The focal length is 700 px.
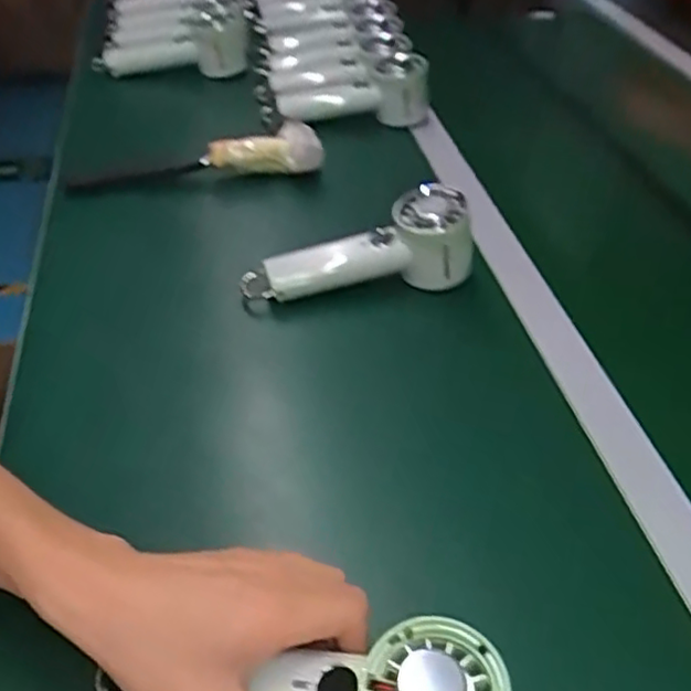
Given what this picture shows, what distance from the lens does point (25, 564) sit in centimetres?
32.9

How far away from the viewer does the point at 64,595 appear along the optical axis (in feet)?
1.051

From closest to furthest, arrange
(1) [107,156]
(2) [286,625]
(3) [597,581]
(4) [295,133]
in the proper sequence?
(2) [286,625], (3) [597,581], (4) [295,133], (1) [107,156]

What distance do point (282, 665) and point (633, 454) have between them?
0.313 m

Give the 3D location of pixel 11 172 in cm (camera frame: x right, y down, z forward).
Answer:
(-101.7, -52.6, 213.3)

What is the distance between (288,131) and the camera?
76.5 cm

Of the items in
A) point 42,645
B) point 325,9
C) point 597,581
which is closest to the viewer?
point 42,645

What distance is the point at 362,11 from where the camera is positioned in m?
1.051

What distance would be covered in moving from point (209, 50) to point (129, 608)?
0.818 meters

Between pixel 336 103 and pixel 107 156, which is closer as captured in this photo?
pixel 336 103

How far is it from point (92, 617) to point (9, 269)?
2.022m

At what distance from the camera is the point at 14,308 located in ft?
5.815

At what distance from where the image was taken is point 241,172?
76.5 centimetres

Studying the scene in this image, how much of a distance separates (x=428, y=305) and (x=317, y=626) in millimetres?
326

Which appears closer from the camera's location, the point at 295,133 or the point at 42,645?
the point at 42,645

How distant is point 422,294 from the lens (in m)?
0.610

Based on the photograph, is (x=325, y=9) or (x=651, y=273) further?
(x=651, y=273)

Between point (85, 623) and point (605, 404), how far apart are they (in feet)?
1.317

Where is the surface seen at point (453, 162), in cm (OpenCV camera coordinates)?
(12.8, -21.7, 83.0)

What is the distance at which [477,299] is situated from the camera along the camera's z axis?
23.80 inches

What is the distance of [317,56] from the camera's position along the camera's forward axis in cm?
99.9

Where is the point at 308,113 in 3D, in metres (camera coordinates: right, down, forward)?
(-0.050, -0.315, 0.947)

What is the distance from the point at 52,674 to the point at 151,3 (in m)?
1.027
